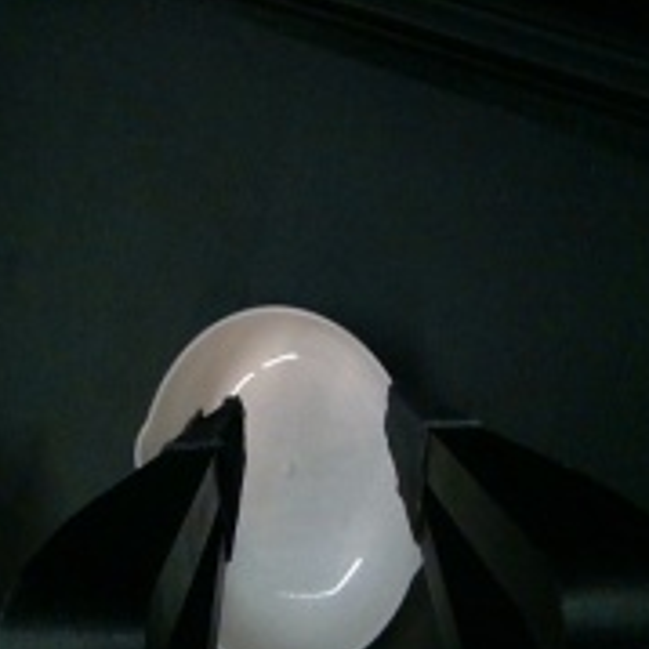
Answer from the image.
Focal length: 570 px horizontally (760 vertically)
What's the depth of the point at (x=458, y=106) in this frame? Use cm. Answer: 24.8 centimeters.
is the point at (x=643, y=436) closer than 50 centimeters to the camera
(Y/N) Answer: Y.
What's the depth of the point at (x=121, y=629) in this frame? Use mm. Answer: 69 millimeters.
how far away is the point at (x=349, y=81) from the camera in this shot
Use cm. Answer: 25.3 centimeters.
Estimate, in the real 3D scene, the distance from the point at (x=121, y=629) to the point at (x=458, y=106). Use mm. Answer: 220 millimeters.
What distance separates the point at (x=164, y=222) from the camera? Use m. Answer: 0.260 meters.
